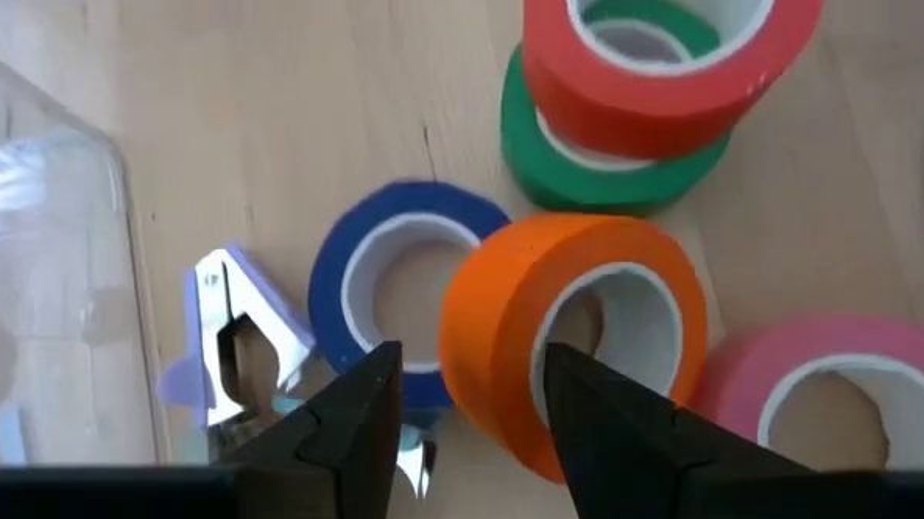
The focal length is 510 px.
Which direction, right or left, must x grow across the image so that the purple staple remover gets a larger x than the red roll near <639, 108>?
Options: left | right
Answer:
left
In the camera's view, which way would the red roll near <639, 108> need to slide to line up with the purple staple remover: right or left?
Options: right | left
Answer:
left
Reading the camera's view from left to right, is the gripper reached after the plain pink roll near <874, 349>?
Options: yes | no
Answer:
no
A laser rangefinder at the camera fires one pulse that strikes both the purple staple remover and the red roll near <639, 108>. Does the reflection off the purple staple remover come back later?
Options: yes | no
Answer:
yes
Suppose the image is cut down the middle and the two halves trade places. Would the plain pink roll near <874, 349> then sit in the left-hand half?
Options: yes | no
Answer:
yes
